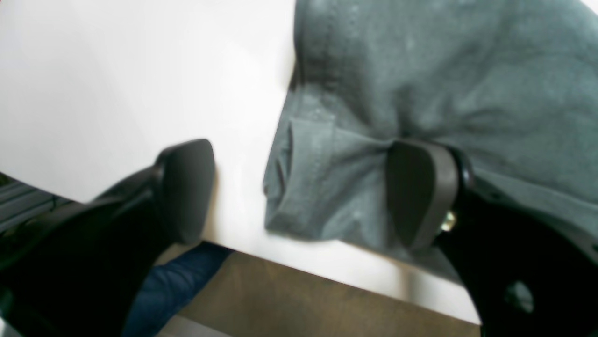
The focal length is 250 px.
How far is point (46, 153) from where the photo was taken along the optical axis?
0.522 feet

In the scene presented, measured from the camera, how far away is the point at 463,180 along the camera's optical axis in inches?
2.63

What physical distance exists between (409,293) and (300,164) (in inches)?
3.72

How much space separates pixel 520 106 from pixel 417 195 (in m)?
0.061

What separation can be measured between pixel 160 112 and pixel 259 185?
65 mm

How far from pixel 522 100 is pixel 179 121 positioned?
0.502 ft

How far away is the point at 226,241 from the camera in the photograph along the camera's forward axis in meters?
0.150

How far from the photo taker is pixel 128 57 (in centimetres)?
12.8

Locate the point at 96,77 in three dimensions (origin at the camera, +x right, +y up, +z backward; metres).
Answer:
(-0.112, 0.051, -0.136)

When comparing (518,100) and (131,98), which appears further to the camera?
(131,98)

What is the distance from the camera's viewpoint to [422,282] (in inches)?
5.14

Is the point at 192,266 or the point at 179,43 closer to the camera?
the point at 179,43

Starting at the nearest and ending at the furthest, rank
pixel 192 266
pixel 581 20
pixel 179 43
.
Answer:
pixel 581 20, pixel 179 43, pixel 192 266

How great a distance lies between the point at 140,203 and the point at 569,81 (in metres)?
0.148

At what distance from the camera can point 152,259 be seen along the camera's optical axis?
0.236 ft

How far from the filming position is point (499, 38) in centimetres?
9.1

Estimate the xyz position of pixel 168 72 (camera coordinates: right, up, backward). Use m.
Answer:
(-0.067, 0.049, -0.126)

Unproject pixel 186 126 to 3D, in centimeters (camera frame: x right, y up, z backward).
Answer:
(-6.2, 2.3, -13.3)

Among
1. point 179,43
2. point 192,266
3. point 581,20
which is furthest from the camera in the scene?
point 192,266

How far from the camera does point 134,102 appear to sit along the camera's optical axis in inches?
5.33

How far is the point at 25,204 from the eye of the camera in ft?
1.334

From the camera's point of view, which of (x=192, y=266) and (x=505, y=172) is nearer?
(x=505, y=172)

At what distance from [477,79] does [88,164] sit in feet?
0.688
